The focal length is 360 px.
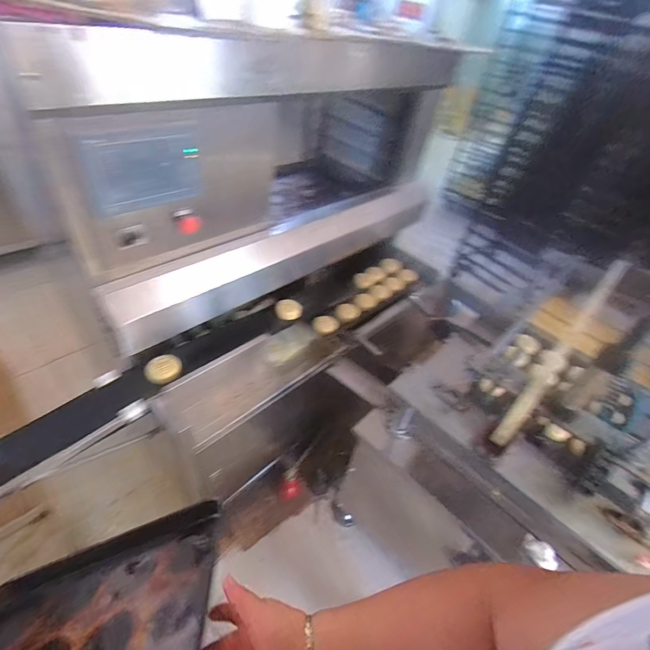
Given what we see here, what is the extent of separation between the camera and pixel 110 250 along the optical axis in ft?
2.473

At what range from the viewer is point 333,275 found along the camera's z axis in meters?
1.288

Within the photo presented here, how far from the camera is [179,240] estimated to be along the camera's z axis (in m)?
0.861

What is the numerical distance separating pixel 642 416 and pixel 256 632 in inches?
51.00

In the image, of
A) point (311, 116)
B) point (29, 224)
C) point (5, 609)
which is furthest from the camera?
point (311, 116)

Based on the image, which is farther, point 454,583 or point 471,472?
point 471,472

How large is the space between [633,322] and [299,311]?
1278 millimetres

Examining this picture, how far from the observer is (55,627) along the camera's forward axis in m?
0.512

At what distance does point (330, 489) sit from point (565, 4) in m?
2.820

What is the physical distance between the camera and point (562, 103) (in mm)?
2154

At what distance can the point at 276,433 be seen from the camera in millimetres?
1379

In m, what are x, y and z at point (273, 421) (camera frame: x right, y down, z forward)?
(-0.197, 0.369, 1.374)

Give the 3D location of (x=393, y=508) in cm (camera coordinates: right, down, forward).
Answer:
(23.5, 62.8, 123.7)

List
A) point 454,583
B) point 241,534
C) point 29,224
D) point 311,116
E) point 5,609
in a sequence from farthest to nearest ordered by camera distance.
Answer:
point 311,116 > point 241,534 > point 29,224 > point 5,609 > point 454,583

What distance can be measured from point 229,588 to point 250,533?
1.006 m

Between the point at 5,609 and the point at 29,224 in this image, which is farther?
the point at 29,224

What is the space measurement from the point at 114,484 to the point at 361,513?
0.913 meters

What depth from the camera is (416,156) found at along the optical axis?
147.7 centimetres

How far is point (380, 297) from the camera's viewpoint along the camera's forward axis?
140.3 centimetres

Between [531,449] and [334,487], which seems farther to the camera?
[334,487]

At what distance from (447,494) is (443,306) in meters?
0.945

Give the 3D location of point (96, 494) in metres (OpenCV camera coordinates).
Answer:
(-0.827, 0.611, 1.304)

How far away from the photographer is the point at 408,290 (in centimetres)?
149.3
